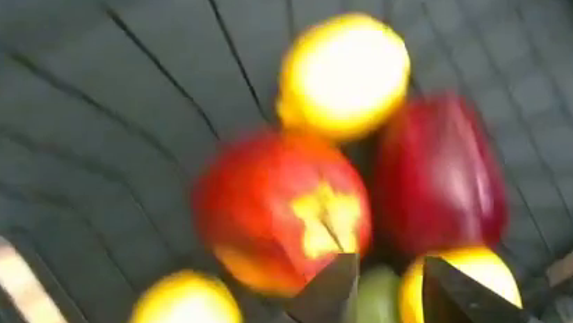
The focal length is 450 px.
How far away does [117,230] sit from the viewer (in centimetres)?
26.2

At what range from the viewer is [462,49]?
0.869 ft

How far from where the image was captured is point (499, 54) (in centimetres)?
26.5

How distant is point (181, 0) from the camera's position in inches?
10.29

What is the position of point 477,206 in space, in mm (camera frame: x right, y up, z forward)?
(86, -20, 192)

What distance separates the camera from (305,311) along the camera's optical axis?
7.3cm

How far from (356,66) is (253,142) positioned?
0.218 ft

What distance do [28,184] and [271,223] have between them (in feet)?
0.525

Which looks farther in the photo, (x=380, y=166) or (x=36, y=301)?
(x=36, y=301)

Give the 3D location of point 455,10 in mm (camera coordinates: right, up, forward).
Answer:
(101, 90, 264)

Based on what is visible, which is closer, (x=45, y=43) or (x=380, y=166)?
(x=380, y=166)

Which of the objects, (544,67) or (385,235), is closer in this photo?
(385,235)

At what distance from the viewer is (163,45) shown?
26.1cm

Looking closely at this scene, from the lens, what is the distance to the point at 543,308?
25.7cm

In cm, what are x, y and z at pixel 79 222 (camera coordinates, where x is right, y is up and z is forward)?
(-11.1, -3.4, 26.2)

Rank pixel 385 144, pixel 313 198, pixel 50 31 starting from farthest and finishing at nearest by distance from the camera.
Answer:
1. pixel 50 31
2. pixel 385 144
3. pixel 313 198

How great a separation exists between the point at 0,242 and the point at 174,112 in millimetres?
115

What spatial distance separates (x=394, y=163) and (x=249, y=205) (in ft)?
0.239

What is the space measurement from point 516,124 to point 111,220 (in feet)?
0.803

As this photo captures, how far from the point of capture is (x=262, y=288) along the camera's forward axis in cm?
19.1

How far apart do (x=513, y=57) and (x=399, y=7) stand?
78 mm

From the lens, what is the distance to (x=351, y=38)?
0.719 feet

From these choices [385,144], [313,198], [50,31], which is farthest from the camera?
[50,31]
